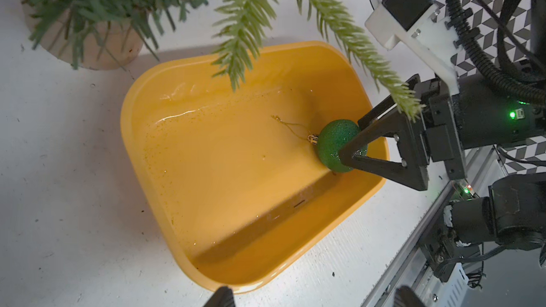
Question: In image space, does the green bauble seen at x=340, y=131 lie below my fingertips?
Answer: No.

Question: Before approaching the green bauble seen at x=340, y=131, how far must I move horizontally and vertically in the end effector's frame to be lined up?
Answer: Move the gripper 53 millimeters to the right and 54 millimeters down.

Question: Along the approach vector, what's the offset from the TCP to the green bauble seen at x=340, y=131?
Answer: 219 millimeters.

